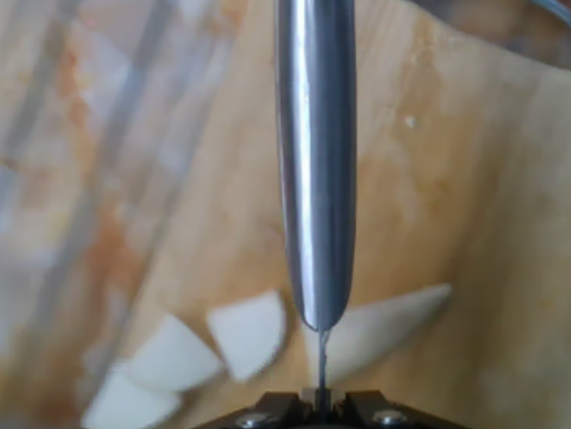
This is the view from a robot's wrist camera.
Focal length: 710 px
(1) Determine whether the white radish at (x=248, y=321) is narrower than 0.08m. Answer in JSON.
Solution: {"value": true}
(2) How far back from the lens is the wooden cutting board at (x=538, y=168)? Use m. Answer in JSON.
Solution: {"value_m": 0.336}
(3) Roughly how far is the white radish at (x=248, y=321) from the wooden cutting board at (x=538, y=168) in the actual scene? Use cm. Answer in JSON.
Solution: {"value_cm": 15.4}
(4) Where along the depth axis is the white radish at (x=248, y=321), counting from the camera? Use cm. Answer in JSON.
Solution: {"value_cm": 33.1}
